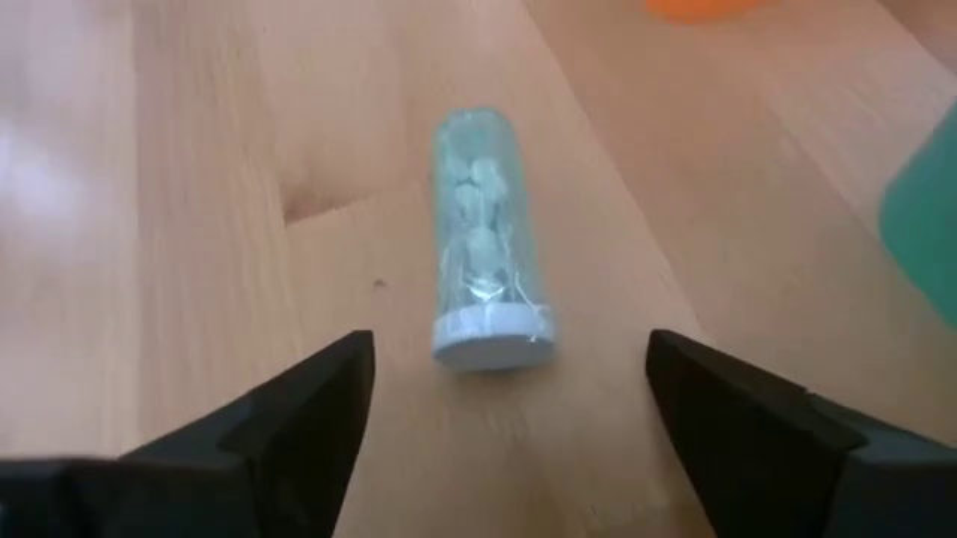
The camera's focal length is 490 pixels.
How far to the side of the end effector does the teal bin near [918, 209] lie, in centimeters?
Right 8.4 centimeters
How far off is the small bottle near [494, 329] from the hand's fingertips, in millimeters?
17 millimeters
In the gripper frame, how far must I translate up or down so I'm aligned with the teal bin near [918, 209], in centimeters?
Up 3.1 centimeters
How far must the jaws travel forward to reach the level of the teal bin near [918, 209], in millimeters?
6 millimeters
